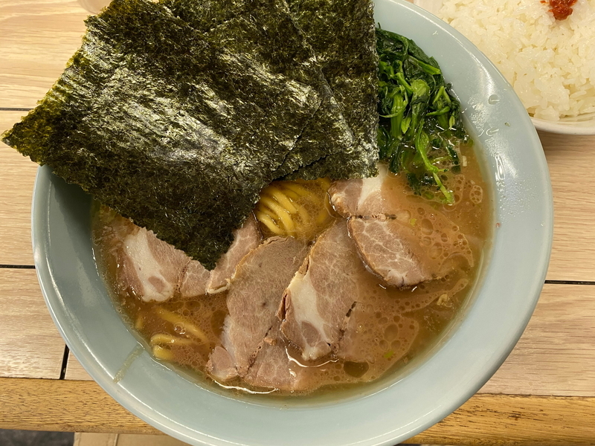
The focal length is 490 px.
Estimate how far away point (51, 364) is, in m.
0.21
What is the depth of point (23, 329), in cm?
21.0
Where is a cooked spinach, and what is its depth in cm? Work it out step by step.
Pixel: (416, 117)
Edge pixels: (396, 33), (442, 200)
Apparent size = √((442 - 396)² + (200 - 33)²) = 173 px
Real size ≈ 7.3 cm
Depth = focal length × real size / apparent size = 490 × 7.3 / 173 = 20.7 cm
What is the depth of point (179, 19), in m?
0.18
